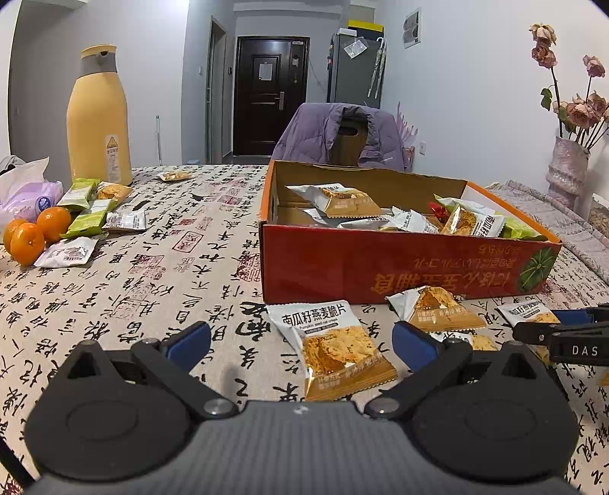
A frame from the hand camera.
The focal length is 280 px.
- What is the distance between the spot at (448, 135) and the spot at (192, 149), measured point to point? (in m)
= 2.49
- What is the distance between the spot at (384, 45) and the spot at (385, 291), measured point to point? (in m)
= 3.22
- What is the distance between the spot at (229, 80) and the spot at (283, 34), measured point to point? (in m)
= 1.19
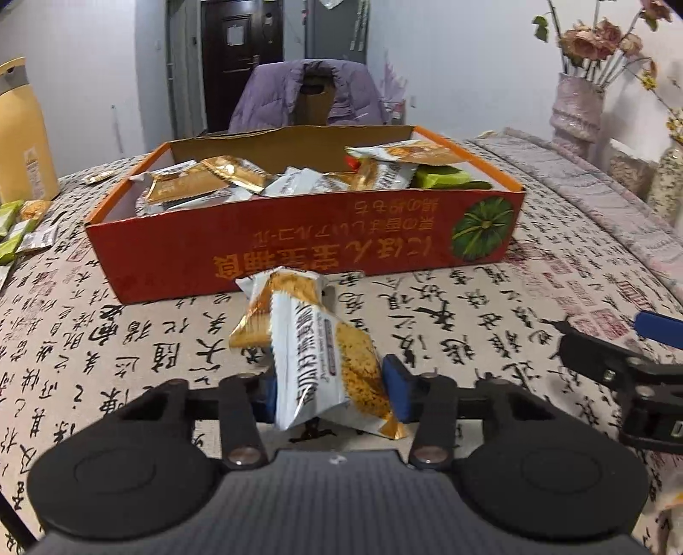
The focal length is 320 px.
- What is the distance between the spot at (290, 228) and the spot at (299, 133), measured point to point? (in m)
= 0.23
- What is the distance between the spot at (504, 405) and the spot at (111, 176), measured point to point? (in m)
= 0.66
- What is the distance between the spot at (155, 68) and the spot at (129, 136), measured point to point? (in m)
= 0.78
